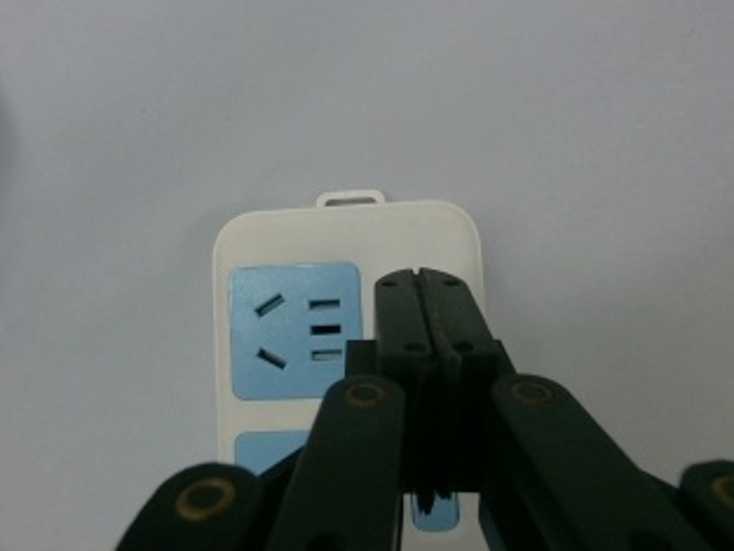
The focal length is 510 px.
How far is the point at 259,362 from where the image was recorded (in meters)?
0.131

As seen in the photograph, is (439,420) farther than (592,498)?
Yes

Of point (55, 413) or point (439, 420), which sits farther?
point (55, 413)

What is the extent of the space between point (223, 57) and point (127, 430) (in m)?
0.126

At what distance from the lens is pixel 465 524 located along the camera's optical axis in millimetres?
118

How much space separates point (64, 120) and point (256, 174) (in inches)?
2.74

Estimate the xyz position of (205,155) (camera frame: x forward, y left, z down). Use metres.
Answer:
(0.168, 0.053, -0.039)

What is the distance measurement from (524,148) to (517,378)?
4.09 inches

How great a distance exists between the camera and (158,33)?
0.564 ft

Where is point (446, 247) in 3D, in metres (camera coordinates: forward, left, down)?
(0.130, -0.020, -0.007)

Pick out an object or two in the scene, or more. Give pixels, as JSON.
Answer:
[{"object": "white power strip", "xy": [348, 336]}]

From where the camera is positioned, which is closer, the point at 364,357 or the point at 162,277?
the point at 364,357

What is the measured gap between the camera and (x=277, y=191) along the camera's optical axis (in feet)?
0.541

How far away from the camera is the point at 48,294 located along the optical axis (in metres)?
0.168

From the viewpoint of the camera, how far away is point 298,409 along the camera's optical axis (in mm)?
130

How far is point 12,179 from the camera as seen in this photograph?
172 mm

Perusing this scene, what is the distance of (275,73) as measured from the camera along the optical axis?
0.168 meters
